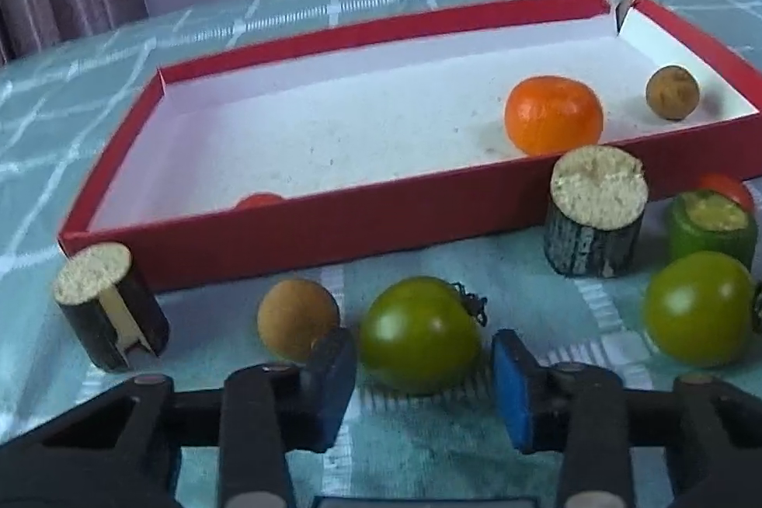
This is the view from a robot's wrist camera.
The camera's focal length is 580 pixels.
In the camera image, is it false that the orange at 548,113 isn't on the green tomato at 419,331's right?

yes

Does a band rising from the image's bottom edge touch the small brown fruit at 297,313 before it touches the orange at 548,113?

yes

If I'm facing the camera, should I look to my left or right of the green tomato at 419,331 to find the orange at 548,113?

left

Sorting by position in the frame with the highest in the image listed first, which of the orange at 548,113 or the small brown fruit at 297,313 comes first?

the orange

